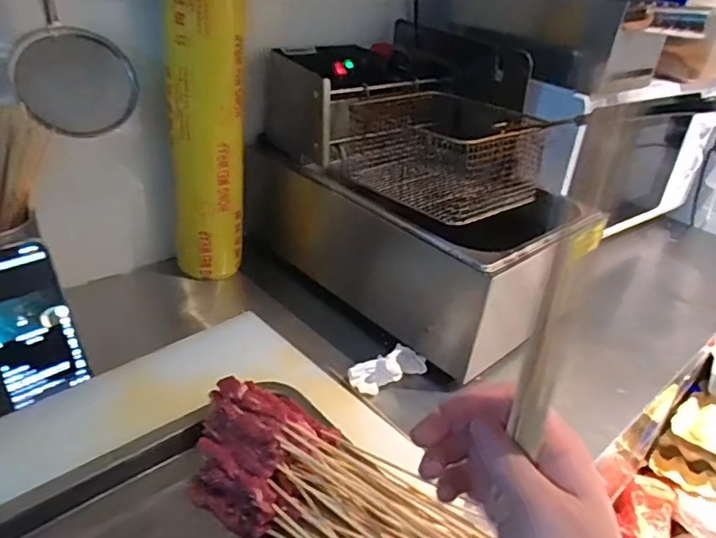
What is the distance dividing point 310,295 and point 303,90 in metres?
0.278

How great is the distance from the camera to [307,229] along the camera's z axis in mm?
846

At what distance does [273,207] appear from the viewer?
860 mm

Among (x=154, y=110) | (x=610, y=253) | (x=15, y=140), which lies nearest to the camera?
(x=15, y=140)

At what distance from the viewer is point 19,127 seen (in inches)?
21.44

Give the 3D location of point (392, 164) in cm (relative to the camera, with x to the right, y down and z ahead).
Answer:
(4.3, -13.0, 68.5)

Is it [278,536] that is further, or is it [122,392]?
[122,392]

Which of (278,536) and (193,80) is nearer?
(278,536)

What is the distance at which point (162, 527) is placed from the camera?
44.0 centimetres

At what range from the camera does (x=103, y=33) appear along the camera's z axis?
617 millimetres

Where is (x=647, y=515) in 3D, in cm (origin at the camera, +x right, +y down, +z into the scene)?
(47.0, 40.0, 89.5)

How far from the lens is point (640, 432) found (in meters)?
0.929

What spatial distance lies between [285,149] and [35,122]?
31.1 cm

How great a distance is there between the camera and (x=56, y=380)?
0.558 m

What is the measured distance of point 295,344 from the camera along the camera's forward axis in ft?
2.121

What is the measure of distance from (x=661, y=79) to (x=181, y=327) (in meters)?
0.867

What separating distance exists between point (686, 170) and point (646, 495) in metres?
0.569

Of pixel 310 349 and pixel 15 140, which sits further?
pixel 310 349

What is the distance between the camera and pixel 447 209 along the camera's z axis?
2.107 ft

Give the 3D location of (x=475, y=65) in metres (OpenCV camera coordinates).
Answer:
(0.164, -0.284, 0.769)

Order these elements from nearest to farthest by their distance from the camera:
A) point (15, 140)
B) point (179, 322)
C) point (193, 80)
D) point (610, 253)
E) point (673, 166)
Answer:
1. point (15, 140)
2. point (193, 80)
3. point (179, 322)
4. point (673, 166)
5. point (610, 253)

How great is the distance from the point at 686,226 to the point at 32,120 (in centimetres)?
109.5

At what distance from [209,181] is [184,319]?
0.885 feet
